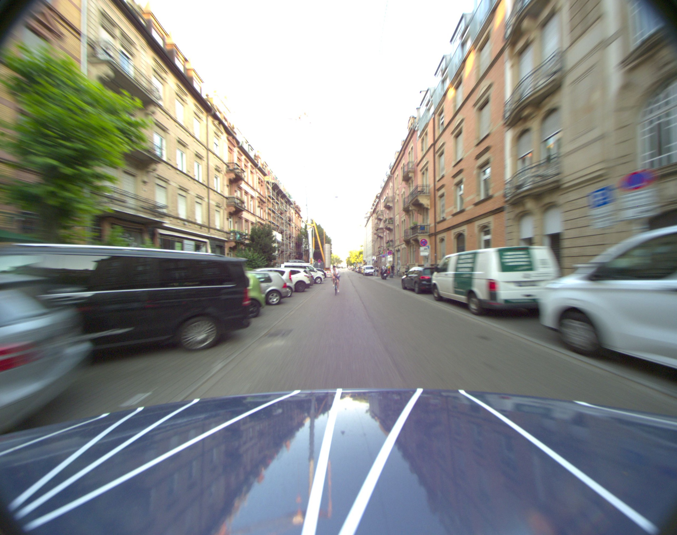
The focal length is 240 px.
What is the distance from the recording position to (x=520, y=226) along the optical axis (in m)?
10.6

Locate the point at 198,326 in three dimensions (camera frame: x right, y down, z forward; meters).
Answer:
(-2.67, 1.05, 4.47)

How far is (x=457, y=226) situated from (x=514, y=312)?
11.2 m

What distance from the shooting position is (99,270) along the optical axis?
366cm

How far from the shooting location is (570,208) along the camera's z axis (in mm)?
7971

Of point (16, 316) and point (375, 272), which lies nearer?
point (16, 316)

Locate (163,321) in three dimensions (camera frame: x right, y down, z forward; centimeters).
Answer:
(-301, 87, 406)

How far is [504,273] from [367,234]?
7440 centimetres

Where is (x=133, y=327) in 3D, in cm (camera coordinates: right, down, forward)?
(-337, 94, 388)

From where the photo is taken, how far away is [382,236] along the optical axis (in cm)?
4650

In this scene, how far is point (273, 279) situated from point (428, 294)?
8337 mm

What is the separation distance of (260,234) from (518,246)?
23106 millimetres

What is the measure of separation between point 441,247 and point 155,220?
1978 cm

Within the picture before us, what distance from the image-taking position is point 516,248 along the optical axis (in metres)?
10.6

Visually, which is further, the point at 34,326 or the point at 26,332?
the point at 34,326

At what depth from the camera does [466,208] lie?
48.7 feet

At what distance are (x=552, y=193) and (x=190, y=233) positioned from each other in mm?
21993

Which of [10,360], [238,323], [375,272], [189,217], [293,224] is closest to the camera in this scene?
[10,360]

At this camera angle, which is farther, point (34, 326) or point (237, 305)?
point (237, 305)

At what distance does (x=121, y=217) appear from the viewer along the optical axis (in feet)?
41.3

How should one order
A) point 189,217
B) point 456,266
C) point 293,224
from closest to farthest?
point 456,266 → point 189,217 → point 293,224

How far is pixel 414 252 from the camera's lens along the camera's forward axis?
83.6ft

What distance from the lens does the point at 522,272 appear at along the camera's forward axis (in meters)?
6.05
